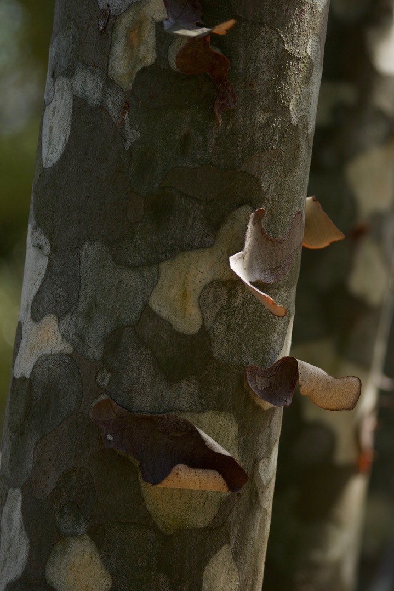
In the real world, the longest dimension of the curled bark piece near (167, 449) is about 3 inches.
